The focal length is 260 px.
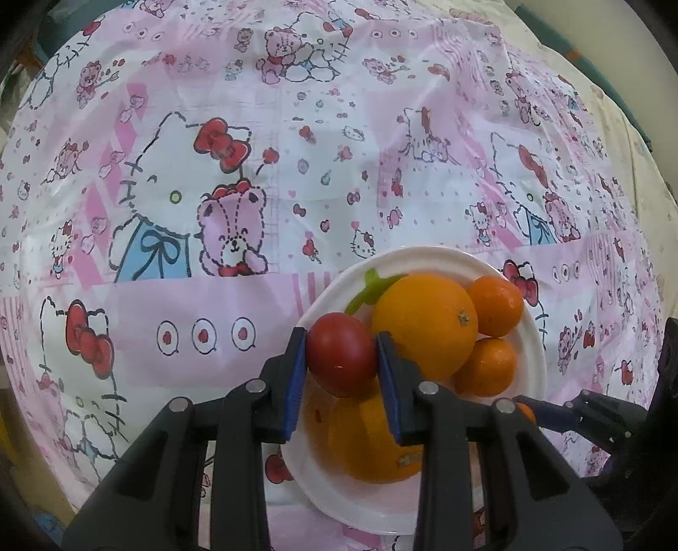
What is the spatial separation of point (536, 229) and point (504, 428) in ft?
0.757

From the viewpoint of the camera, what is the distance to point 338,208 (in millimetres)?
163

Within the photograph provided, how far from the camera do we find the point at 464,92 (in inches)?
9.21

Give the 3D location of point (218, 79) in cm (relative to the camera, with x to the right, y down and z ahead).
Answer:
(-10.7, -16.8, 16.4)

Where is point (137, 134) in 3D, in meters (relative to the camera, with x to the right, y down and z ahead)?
(-0.157, -0.106, 0.134)

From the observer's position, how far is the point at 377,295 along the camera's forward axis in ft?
0.510

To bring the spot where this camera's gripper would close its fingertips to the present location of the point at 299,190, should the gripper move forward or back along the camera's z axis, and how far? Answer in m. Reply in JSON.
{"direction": "forward", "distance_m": 0.028}

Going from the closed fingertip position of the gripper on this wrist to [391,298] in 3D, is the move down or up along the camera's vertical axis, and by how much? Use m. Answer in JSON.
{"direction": "up", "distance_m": 0.021}

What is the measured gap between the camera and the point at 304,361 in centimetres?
10.6

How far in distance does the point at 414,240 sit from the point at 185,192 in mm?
162

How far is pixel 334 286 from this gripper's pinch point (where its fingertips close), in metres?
0.030

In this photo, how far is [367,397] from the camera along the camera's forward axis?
111 mm

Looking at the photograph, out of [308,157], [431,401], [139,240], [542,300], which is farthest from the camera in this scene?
[542,300]

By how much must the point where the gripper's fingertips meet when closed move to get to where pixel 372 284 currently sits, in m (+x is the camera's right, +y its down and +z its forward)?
(0.019, -0.028, 0.022)

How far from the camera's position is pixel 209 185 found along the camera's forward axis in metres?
0.145

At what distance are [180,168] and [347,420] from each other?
18.1 cm

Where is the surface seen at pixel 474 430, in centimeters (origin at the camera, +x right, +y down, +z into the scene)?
(4.1, 4.9, 6.1)

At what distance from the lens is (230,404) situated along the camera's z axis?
6.5 centimetres

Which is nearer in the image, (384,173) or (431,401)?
(431,401)

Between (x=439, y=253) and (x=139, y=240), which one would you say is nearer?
(x=139, y=240)

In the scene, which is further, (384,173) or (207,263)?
(384,173)

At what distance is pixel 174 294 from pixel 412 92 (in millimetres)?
253

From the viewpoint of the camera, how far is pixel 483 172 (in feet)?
0.707

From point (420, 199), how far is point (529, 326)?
13.5cm

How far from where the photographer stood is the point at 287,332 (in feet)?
0.469

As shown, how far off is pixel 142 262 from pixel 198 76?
0.548 feet

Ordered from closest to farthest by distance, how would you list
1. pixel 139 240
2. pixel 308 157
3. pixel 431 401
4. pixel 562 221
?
pixel 431 401 < pixel 139 240 < pixel 308 157 < pixel 562 221
